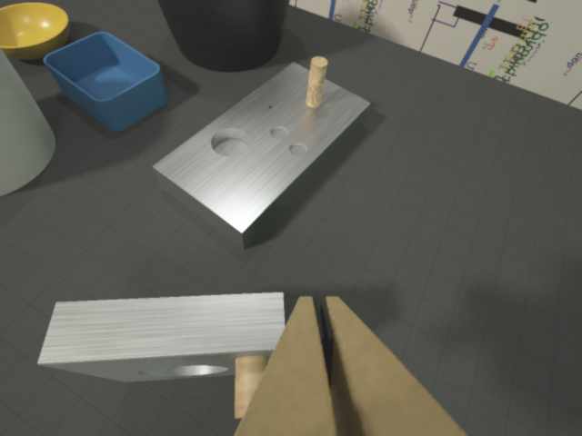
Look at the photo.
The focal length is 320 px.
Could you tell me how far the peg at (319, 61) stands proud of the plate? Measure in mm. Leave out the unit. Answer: 43
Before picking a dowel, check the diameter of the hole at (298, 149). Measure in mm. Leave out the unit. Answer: 16
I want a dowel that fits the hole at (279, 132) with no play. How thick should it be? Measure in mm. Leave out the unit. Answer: 16
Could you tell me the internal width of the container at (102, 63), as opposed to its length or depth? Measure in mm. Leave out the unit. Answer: 67
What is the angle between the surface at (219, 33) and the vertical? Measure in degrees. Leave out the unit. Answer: 9
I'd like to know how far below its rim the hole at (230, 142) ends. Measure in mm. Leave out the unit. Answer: 11
